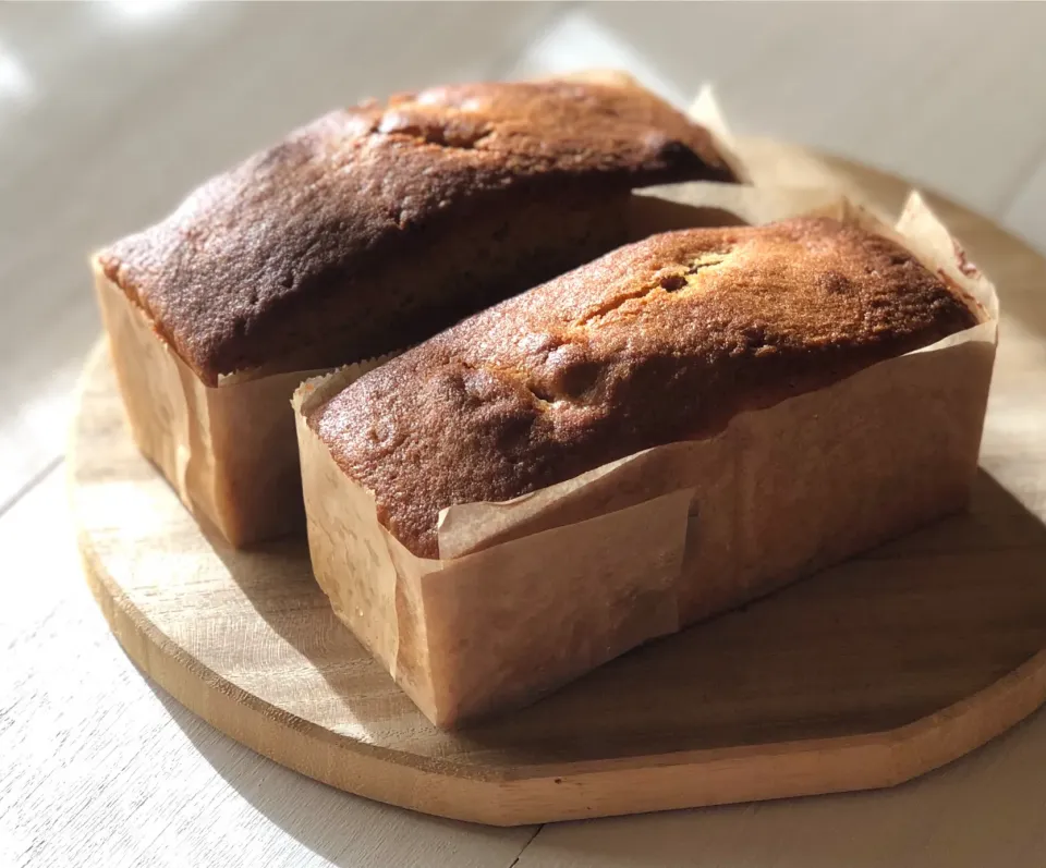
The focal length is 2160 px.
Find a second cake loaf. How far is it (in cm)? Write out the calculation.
Position in the image: (645, 450)
Edge pixels: (318, 581), (994, 303)
Size in the image = sqrt((994 - 318)^2 + (581 - 303)^2) = 731 px
Physical size ≈ 17.8 cm
Depth = focal length * physical size / size in the image = 2160 * 17.8 / 731 = 52.6 cm
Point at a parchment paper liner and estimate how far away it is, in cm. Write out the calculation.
Position in the image: (659, 512)
Edge pixels: (360, 637), (986, 376)
Size in the image = sqrt((986 - 360)^2 + (637 - 376)^2) = 678 px
Physical size ≈ 16.7 cm
Depth = focal length * physical size / size in the image = 2160 * 16.7 / 678 = 53.2 cm
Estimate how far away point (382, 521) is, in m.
0.501
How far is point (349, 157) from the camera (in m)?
0.591
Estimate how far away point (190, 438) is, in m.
0.575
